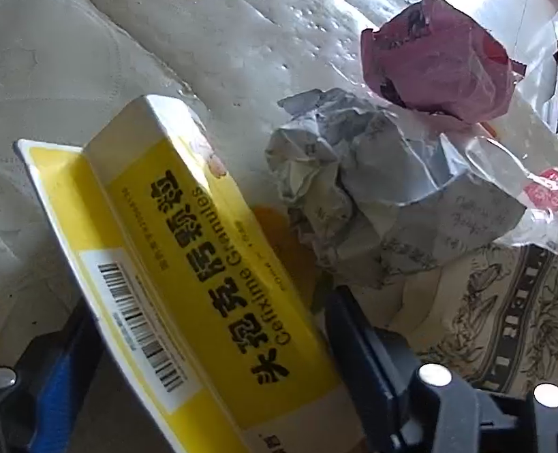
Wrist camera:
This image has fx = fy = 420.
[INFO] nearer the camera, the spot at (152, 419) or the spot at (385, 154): the spot at (152, 419)
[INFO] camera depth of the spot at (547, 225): 145 millimeters
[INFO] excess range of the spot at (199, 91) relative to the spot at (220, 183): 50 millimeters
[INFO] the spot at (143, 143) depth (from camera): 106 millimeters
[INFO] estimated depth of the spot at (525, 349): 127 millimeters
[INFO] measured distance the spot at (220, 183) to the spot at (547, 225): 130 millimeters
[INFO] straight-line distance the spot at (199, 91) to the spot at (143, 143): 66 millimeters
